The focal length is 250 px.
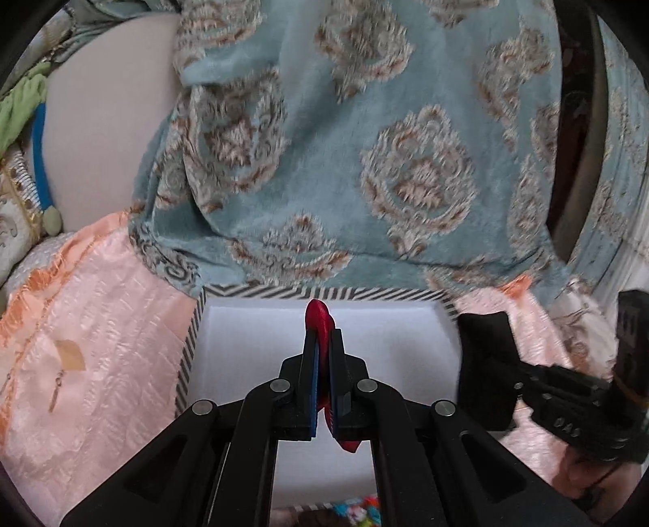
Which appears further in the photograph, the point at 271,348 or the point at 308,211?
the point at 308,211

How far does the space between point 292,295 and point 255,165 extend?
203 mm

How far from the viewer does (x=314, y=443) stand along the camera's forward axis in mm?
185

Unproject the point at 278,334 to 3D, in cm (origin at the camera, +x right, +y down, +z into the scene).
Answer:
(-5.2, 7.0, 27.2)

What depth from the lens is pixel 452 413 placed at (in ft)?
0.18

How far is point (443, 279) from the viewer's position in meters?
0.40

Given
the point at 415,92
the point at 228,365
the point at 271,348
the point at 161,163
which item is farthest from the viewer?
the point at 415,92

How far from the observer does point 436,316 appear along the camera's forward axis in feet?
1.12

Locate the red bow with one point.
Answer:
(318, 320)

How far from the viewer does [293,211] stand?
0.37m

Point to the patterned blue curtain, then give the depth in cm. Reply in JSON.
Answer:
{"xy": [324, 133], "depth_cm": 33.1}

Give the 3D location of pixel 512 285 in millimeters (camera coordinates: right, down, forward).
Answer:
(395, 27, 415)

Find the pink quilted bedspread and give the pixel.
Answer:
(93, 324)

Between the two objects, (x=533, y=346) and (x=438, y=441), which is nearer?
(x=438, y=441)

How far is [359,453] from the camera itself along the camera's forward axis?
0.18 m

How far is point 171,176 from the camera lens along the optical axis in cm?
29.5

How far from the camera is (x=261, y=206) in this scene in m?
0.36

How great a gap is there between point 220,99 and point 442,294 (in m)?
0.43

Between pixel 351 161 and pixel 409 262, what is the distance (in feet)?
0.62

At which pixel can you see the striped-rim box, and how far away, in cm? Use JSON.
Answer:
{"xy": [251, 344], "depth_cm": 25.4}

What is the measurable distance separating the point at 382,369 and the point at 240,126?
0.39m
